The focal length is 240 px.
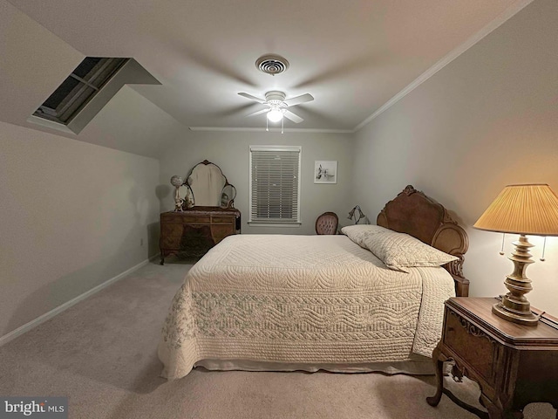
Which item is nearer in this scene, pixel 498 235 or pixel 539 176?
pixel 539 176

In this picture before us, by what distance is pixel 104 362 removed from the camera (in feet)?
5.96

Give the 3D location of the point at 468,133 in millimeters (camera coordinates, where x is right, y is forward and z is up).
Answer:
(1435, 1812, 571)

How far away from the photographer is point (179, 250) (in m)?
4.04

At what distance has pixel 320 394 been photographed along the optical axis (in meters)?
1.57

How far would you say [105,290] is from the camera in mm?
3090

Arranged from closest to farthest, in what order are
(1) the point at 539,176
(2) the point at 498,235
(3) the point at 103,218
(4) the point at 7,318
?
(1) the point at 539,176, (2) the point at 498,235, (4) the point at 7,318, (3) the point at 103,218

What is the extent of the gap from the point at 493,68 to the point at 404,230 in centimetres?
144

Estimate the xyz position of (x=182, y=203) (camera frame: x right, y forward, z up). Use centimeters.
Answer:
(-176, 438, 10)

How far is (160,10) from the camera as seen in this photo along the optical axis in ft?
4.87

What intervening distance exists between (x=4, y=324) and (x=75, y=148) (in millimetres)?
1796

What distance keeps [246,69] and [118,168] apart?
8.12ft

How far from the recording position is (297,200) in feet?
15.1

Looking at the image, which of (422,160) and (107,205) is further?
(107,205)

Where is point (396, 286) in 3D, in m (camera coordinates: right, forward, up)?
(0.82, 1.67, -0.54)

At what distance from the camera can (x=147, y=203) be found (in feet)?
13.7

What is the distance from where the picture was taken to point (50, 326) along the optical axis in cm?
227

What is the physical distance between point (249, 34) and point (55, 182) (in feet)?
7.98

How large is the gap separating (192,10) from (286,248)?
192 cm

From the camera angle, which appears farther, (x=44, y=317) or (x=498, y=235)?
(x=44, y=317)

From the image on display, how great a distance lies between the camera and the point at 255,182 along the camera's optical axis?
180 inches

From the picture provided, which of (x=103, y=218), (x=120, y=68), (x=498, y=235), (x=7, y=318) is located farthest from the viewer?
(x=103, y=218)

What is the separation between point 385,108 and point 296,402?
3264 millimetres
